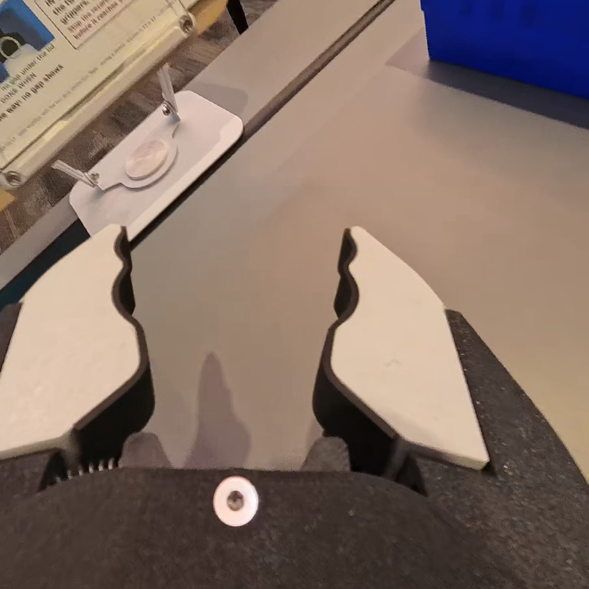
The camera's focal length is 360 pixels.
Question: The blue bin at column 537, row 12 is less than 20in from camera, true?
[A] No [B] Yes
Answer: B

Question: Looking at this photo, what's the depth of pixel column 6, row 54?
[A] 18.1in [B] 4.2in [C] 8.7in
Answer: C

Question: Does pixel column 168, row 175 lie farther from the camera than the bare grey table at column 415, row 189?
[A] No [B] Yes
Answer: B

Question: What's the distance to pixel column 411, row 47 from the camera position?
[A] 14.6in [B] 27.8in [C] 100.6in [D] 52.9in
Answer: A

